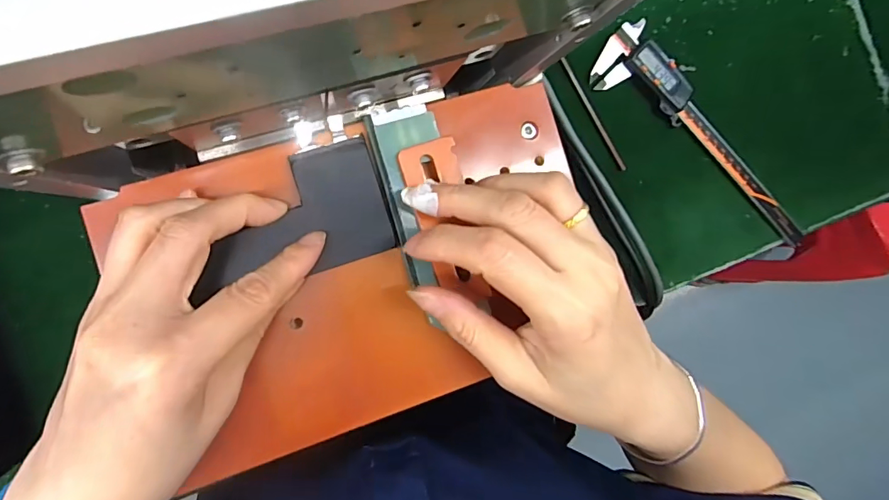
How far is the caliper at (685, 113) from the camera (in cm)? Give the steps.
Edges: (625, 22), (793, 247)
Real span ~ 22.9 cm
Apparent span = sqrt((793 - 625)**2 + (247 - 22)**2) = 281 px
Focal length ~ 460 px
Distance = focal length * real span / apparent span = 460 * 22.9 / 281 = 37.5 cm
